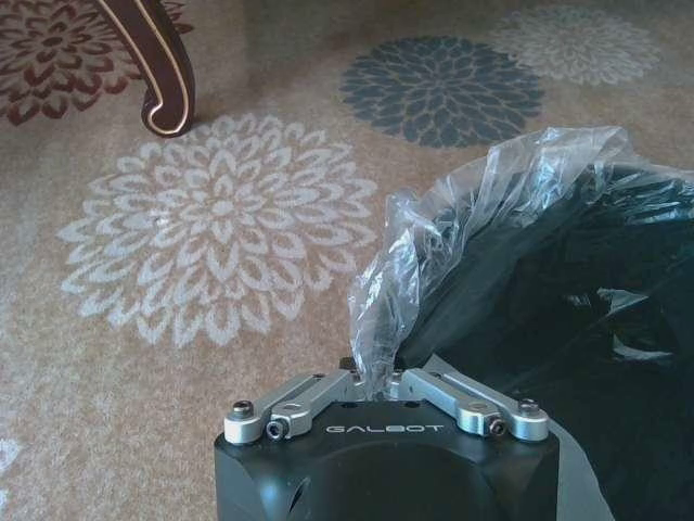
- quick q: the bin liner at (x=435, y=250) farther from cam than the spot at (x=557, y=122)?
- Nope.
